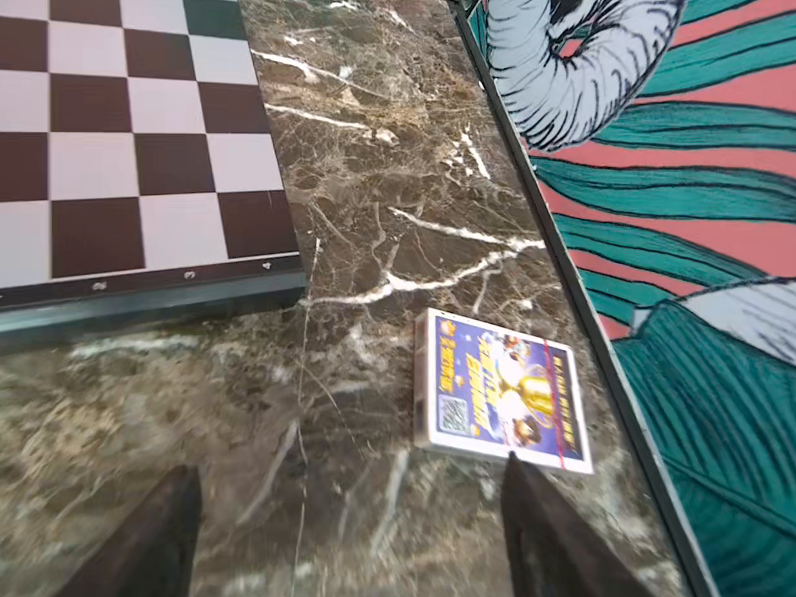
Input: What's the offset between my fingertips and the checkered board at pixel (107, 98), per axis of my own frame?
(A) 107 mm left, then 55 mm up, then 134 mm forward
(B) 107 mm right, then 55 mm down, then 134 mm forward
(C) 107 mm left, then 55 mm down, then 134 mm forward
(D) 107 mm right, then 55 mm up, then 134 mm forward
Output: A
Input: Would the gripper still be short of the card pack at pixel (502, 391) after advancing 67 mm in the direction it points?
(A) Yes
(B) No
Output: A
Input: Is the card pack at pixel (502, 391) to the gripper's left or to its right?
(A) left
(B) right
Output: B
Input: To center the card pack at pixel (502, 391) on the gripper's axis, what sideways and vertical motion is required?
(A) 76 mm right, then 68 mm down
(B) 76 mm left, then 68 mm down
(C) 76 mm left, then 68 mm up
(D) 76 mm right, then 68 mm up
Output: A
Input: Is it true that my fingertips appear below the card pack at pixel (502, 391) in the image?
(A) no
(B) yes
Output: B
